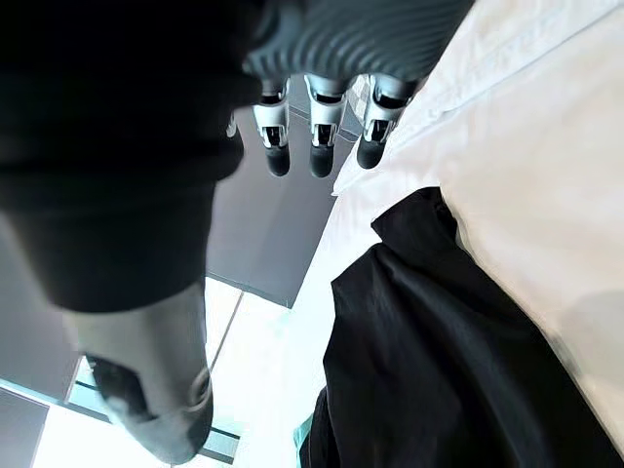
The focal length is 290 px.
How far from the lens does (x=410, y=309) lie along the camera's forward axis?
252mm

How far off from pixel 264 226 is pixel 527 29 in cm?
112.7

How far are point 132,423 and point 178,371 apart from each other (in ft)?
0.05

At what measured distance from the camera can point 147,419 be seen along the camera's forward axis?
0.07 metres

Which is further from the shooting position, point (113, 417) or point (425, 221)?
point (425, 221)

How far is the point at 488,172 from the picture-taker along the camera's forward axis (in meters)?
0.26

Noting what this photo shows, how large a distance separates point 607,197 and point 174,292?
0.19 metres

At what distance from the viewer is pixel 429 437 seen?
181 millimetres

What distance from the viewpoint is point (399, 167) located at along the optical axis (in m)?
0.55

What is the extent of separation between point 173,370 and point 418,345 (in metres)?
0.20

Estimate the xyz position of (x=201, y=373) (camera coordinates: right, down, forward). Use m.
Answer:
(-0.025, 0.031, 0.071)

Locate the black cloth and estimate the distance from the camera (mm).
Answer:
(440, 340), 209 mm

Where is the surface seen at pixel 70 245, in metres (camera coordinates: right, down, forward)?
(-0.038, 0.000, 0.047)

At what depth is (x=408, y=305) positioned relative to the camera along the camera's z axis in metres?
0.26

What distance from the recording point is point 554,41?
0.21 metres

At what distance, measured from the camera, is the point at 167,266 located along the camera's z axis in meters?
0.06

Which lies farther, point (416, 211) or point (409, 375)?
point (416, 211)

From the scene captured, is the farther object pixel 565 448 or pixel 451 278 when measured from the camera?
pixel 451 278
